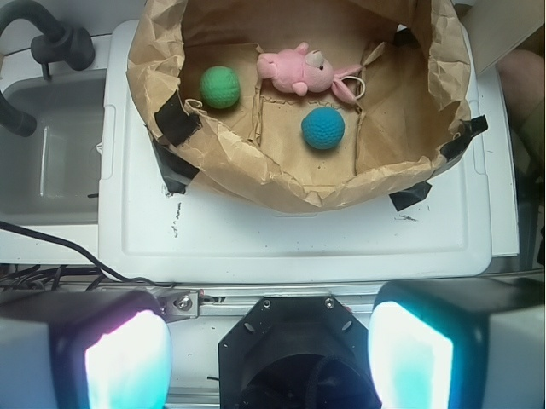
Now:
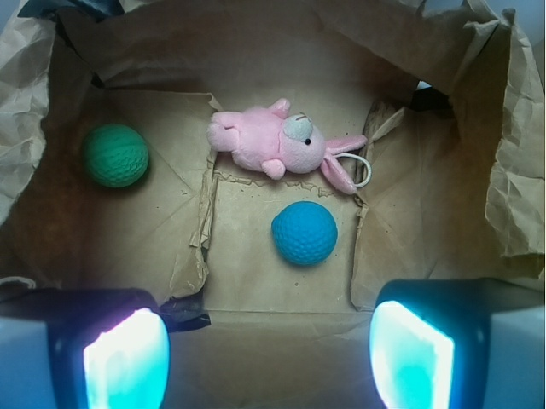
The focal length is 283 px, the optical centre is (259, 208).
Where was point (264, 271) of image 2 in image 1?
[297, 159]
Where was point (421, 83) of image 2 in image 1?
[399, 26]
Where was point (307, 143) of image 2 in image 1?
[321, 69]
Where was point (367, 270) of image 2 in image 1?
[366, 153]
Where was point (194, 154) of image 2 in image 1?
[246, 85]
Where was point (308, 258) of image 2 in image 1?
[325, 142]
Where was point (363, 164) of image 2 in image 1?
[360, 83]
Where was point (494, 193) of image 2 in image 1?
[431, 75]
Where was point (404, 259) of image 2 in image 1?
[394, 148]
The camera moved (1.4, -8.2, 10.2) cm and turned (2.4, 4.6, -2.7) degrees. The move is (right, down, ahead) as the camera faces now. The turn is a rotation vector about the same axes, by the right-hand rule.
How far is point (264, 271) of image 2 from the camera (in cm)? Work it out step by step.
Same point in image 1: (297, 159)
Lens distortion: small
Without the rotation = (297, 159) rotated by (-2.4, -4.6, 2.7) degrees = (276, 173)
Shift in y = 173 - 271 = -98 px
Pixels from centre = 173 - 208 = -35 px
Depth = (focal length * move down - pixels from centre * move ahead) / shift = (283 * (-8.2) - (-35) * 10.2) / (-98) = (-2320.6 - (-357)) / (-98) = -1963.6 / (-98) = 20.0 cm
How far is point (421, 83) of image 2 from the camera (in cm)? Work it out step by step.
Same point in image 1: (399, 26)
Lens distortion: too large to triangulate
Estimated depth ~ 20.0 cm
